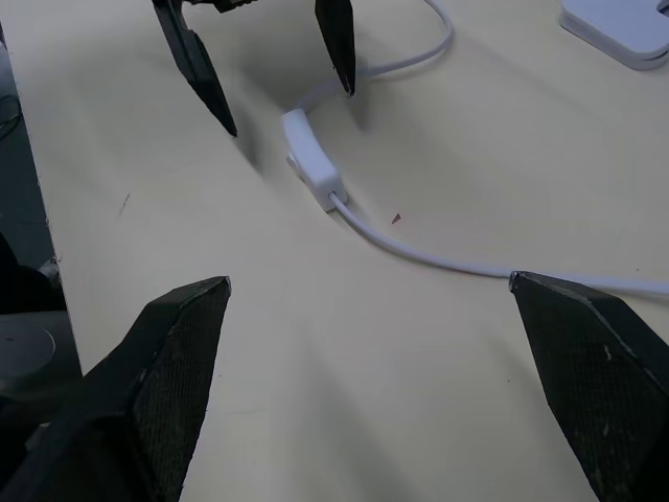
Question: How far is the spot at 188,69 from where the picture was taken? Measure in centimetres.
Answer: 19.5 cm

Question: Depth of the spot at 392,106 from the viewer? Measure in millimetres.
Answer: 244 mm

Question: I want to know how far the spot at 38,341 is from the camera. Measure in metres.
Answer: 0.352 m

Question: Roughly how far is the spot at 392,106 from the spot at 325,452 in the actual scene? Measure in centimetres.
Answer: 18.9 cm

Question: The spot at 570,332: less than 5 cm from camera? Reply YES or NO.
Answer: NO

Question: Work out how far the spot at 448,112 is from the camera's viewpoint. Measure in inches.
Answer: 9.4 in

